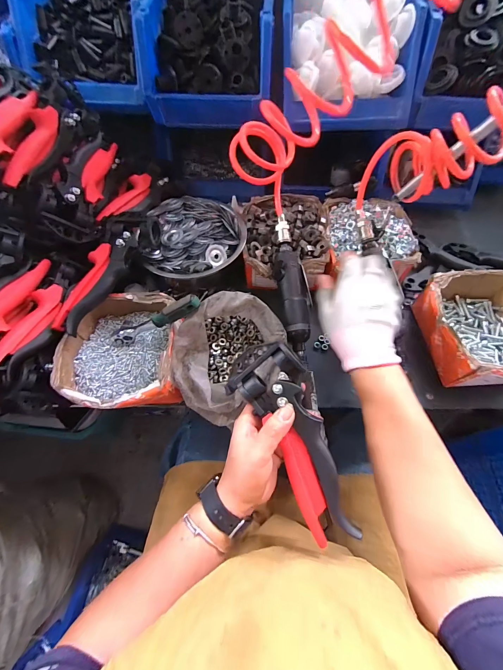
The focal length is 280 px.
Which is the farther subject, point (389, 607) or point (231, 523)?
point (231, 523)

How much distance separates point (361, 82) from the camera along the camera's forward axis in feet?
1.33

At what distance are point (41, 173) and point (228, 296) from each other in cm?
31.3

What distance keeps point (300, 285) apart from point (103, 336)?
30.8 centimetres

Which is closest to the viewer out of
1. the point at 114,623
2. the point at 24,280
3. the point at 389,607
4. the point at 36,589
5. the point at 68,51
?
the point at 389,607

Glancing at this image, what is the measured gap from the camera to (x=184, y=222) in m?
0.45

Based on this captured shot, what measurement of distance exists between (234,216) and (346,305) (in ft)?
0.89

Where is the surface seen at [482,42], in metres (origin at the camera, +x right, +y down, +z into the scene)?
(0.345, -0.439, 0.401)

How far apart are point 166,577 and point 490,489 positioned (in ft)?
2.21

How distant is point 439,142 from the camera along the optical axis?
34.1cm

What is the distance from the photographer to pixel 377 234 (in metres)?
0.43

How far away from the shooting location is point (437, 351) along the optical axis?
0.41 meters

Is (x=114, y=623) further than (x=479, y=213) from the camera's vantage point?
No

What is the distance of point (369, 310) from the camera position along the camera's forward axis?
31.9 cm

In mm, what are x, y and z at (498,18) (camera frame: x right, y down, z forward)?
(364, -466, 393)

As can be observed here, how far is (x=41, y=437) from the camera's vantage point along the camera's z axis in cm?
90.4

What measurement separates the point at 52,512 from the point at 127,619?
55.6 cm

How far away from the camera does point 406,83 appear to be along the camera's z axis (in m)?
0.41

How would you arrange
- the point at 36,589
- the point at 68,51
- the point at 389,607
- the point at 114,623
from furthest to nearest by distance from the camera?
the point at 36,589, the point at 68,51, the point at 114,623, the point at 389,607

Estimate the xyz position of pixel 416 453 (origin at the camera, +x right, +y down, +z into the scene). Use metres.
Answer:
(0.168, 0.120, 0.284)

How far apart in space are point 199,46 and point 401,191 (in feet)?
1.29

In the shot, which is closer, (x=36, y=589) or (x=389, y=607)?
(x=389, y=607)

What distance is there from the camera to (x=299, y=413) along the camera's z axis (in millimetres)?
290
